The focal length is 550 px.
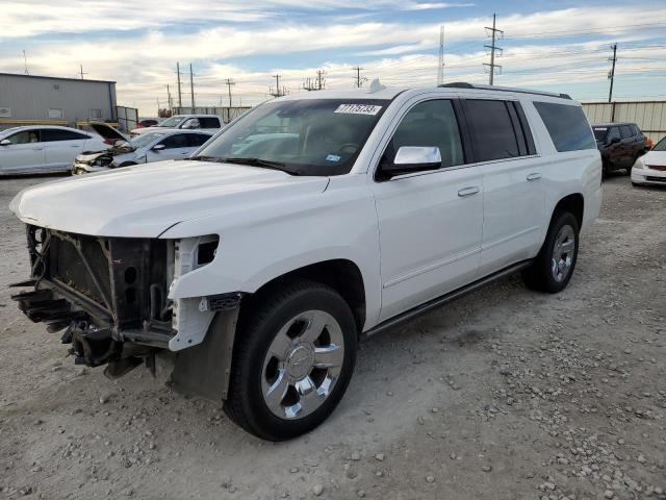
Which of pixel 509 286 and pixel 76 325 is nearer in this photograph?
pixel 76 325

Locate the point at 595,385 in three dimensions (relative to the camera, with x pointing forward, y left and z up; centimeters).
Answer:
(367, -175, -90)

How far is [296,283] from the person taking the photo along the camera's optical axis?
292 centimetres

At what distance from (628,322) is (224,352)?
3.77 metres

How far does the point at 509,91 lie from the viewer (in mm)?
4891

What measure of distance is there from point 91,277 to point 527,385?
9.14 feet

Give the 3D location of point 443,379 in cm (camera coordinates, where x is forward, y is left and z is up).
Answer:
(376, -76, -88)

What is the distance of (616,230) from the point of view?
891cm

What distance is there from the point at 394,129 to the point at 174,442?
227 cm

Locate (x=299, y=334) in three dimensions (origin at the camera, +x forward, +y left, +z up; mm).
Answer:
(2957, 181, -454)

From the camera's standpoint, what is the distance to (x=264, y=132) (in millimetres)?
4066

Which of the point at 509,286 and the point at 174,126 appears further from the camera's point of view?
the point at 174,126

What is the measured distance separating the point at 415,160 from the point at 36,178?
51.2ft

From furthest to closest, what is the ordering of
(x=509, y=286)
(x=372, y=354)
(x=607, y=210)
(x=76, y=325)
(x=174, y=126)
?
(x=174, y=126), (x=607, y=210), (x=509, y=286), (x=372, y=354), (x=76, y=325)

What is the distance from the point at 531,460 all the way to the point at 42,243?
3.08m

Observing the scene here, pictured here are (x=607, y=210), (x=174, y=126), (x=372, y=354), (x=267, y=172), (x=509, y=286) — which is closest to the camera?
(x=267, y=172)

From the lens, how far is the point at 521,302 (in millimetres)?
5320

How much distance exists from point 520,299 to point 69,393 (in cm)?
402

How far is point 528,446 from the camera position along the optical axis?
3.00m

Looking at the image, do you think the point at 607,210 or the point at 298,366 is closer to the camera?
the point at 298,366

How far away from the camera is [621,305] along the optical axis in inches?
206

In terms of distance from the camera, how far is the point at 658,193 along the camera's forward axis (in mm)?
13289

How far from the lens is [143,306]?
2635 mm
